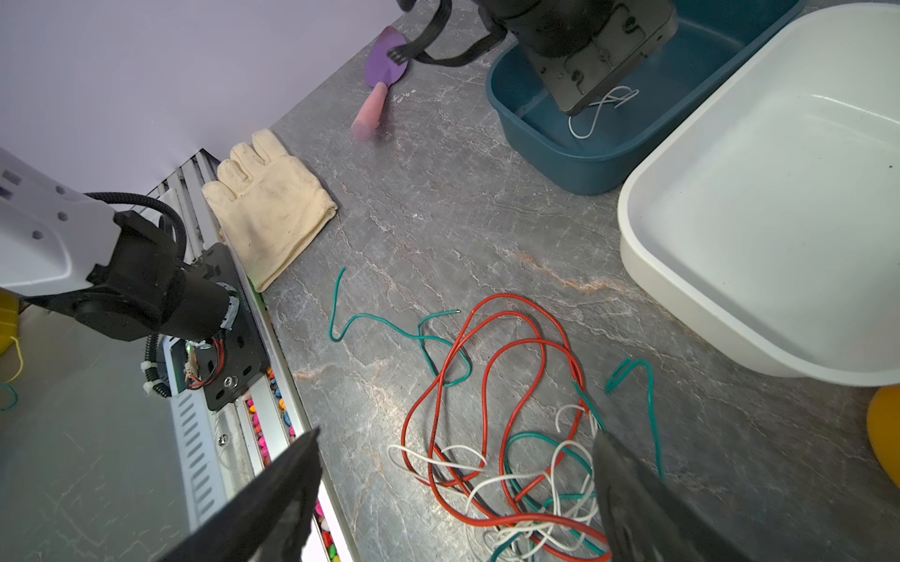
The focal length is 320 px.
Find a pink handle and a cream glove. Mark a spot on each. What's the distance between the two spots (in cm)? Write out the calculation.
Pink handle: pixel (370, 116), depth ≈ 38.9 cm
Cream glove: pixel (270, 204), depth ≈ 41.1 cm
Difference across the image ≈ 16.7 cm
Depth difference = 41.1 - 38.9 = 2.2 cm
Distance = √(difference across the image² + depth difference²) = √(16.7² + 2.2²) = 16.8 cm
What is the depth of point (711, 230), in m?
0.252
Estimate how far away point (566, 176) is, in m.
0.271
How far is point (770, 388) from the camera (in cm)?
20.7
